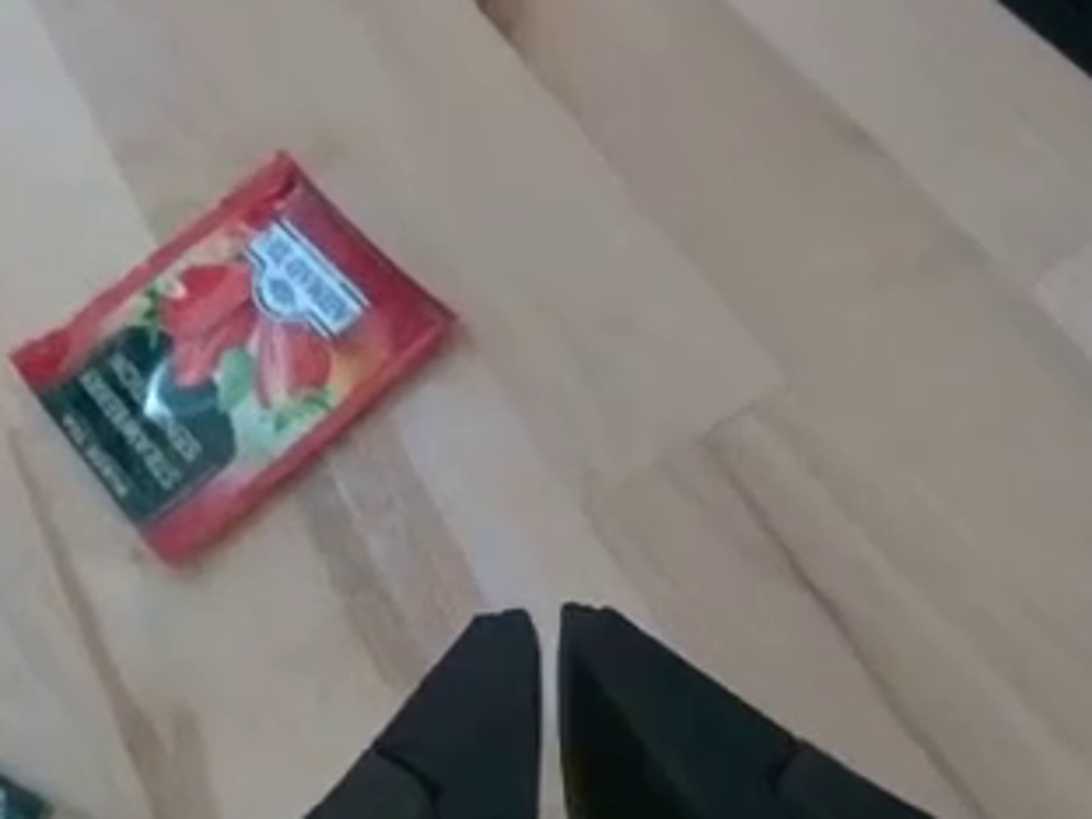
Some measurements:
Width-wise, the red tea sachet near (222, 362) comes in at 7.4 centimeters.
